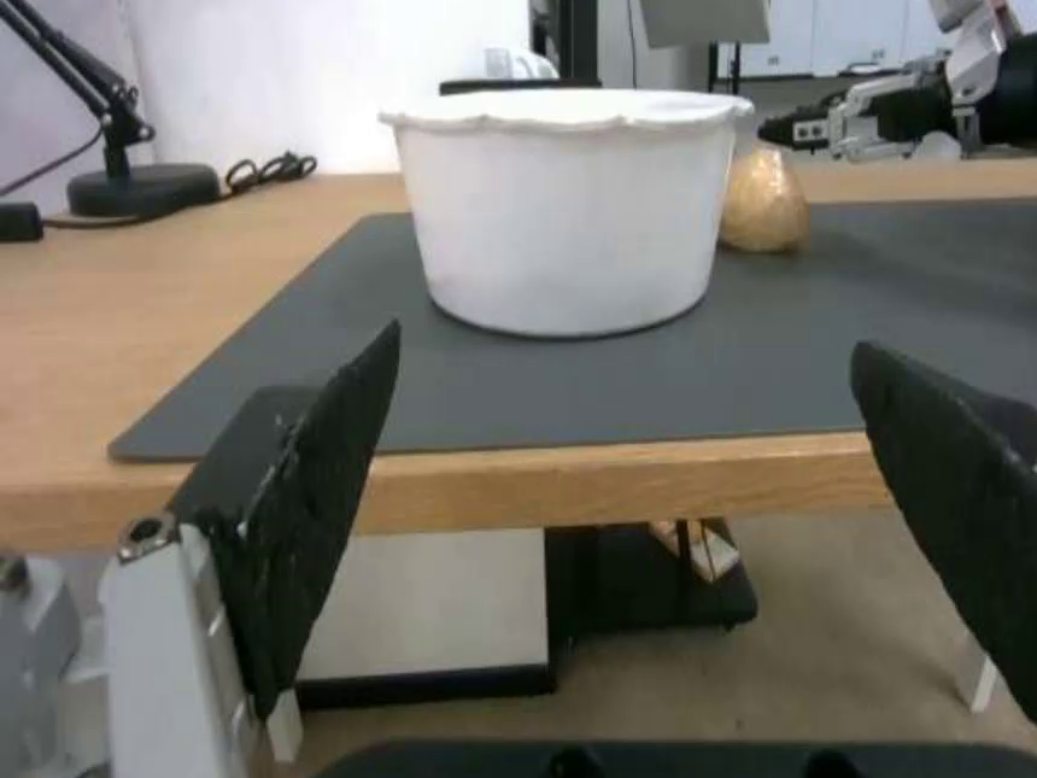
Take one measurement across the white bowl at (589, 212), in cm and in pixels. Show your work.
Actual span ≈ 18.1 cm
Edge pixels: (414, 212), (720, 212)
Span in pixels = 720 - 414 = 306 px
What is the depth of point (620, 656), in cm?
120.0
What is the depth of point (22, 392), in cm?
30.3
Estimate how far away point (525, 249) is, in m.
0.310
